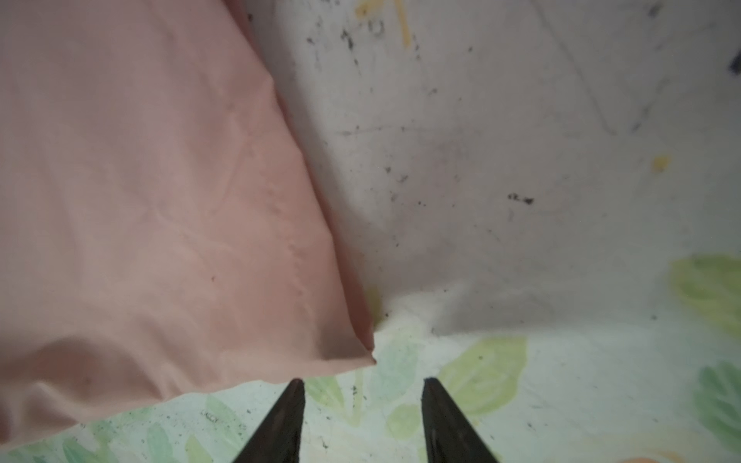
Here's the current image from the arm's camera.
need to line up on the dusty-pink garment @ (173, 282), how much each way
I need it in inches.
Left: 3.4 inches / up: 0.7 inches
